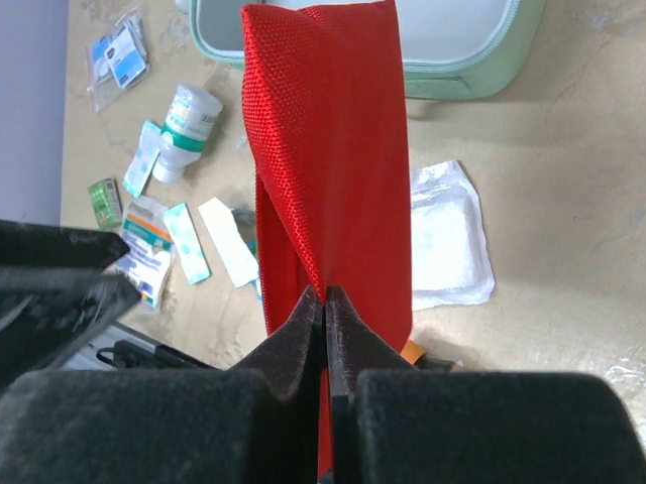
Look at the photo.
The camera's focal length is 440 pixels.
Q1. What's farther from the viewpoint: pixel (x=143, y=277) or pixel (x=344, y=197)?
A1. I think pixel (x=143, y=277).

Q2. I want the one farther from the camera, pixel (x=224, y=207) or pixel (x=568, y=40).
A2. Pixel (x=224, y=207) lies farther out.

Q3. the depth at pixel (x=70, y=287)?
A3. 144 mm from the camera.

